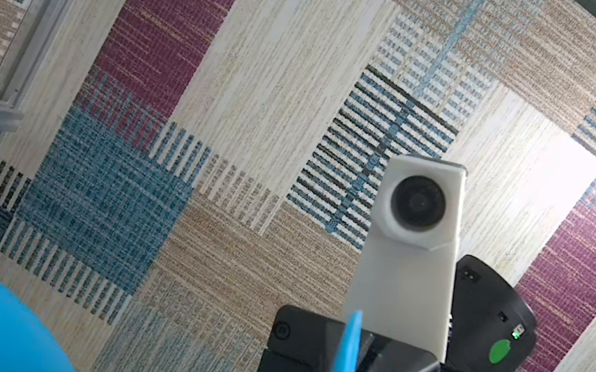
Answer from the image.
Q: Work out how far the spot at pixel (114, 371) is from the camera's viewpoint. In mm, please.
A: ~742mm
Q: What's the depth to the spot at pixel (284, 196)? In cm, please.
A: ~70cm
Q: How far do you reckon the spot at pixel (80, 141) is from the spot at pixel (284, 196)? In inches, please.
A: ~12in
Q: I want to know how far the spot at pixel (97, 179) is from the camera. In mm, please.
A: ~722mm
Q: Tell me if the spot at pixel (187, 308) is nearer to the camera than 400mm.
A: no
